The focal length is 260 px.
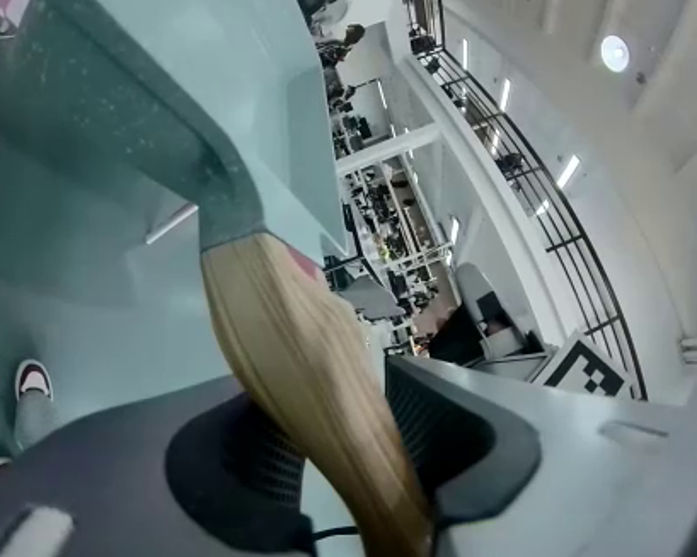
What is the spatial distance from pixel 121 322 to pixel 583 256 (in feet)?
16.252

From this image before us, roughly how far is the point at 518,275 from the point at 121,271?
13.491ft

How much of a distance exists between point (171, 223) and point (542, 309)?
408.2 cm

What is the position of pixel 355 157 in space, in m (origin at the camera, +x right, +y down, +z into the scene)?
(0.119, -2.229, 4.398)

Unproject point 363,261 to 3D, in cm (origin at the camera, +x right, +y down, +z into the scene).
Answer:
(11.8, -13.1, 199.1)

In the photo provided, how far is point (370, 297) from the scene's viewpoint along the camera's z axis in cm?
204.7

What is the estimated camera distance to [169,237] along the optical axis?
3.818 ft

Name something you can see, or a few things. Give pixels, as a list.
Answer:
- handle (311, 392)
- pan (154, 29)

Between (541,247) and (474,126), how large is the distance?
2.734 metres

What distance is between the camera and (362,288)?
1.943 metres

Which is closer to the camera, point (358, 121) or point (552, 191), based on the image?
point (552, 191)

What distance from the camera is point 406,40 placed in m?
4.125

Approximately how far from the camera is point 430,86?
420.1 centimetres

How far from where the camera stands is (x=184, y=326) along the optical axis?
3.895 feet

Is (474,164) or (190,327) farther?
(474,164)

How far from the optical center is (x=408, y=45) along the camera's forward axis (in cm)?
426.3

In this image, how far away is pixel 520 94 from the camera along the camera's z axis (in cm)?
498.1

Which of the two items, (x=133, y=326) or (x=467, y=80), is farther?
(x=467, y=80)
